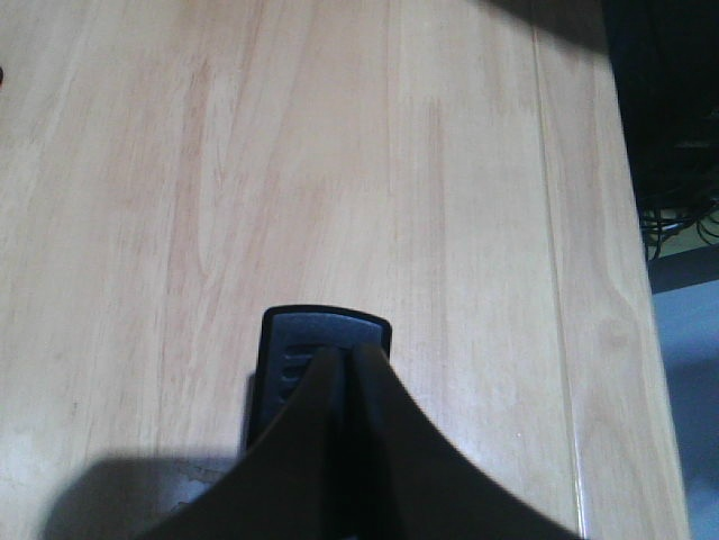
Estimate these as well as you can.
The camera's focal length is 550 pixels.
Can you tell how far the point at <329, 217> is from the camera, in centimeters? Roughly is fine. Return JSON. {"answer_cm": 23}
From the camera's point of view, which is nearer: the point at <364, 413> or the point at <654, 377>? Return JSON. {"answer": "point at <364, 413>"}
Estimate how far from the lens the point at <536, 420> is. Measure in centimeters. Roughly is fine. Return JSON. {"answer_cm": 21}
how far away is the point at <187, 384> from the camera in this shot
Measure in centimeters. Roughly is fine. Return JSON. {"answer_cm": 20}
Can you estimate how far the point at <108, 97> is from the point at <44, 181>, in centimeters? Roughly is fine. Return JSON. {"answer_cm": 5}
Distance of the point at <187, 384> relative to the point at <654, 377>, in centimeters? Roughly is fine. Return JSON. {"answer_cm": 18}
